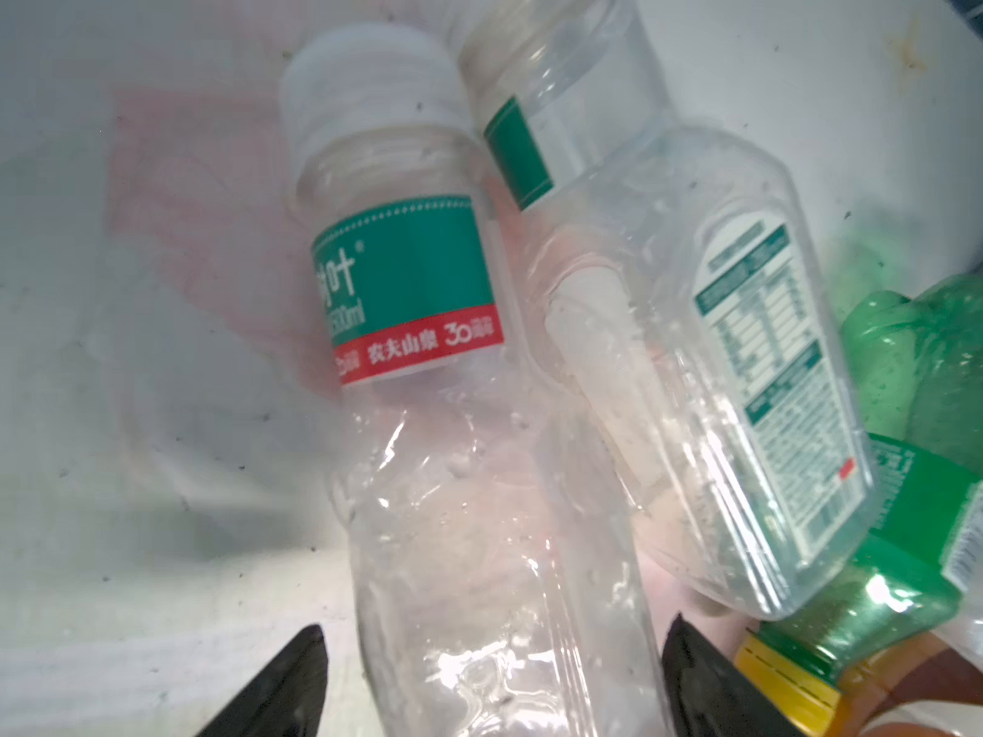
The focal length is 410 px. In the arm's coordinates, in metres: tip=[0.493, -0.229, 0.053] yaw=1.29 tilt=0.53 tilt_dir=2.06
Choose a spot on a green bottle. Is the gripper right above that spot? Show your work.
Green bottle: at (956, 366)
Where the gripper would land: (439, 561)
Gap right in the image ≈ 0.171 m
Gap up in the image ≈ 0.057 m
Image right, in the arm's axes = (cos(yaw), sin(yaw)) = (cos(1.29), sin(1.29)) = (0.277, 0.961)
Image up, in the arm's axes = (-sin(yaw), cos(yaw)) = (-0.961, 0.277)
Move = gap right × image right + gap up × image up = 0.171 × (0.277, 0.961) + 0.057 × (-0.961, 0.277) = (-0.007, 0.180) m
Target = tip + move = (0.493, -0.229) + (-0.007, 0.180) = (0.486, -0.049) m
Length of the move = √((-0.007)² + 0.180²) = 0.180 m
Lined up (within 0.02 m)? 0.180 ≥ 0.02, so no
